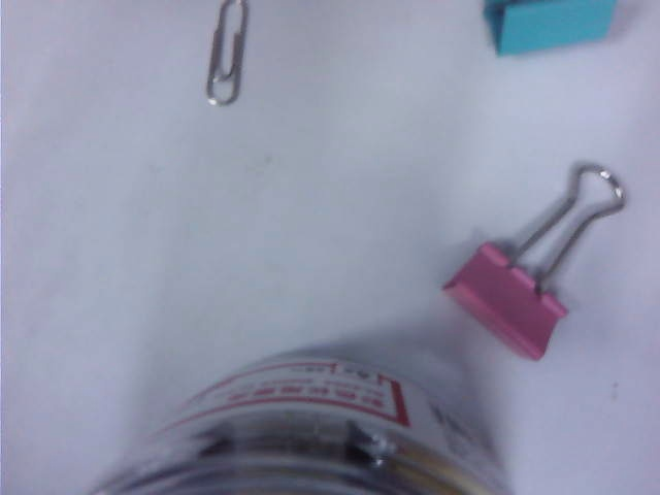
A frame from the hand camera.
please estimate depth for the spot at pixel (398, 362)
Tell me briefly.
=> Somewhere near 12cm.
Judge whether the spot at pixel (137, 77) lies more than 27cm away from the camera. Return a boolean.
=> False
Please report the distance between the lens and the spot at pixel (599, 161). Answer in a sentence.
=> It's roughly 12cm from the lens.
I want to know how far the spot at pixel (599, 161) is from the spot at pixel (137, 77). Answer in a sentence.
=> That's roughly 12cm.
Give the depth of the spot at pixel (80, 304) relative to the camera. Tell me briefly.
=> Depth: 13cm.
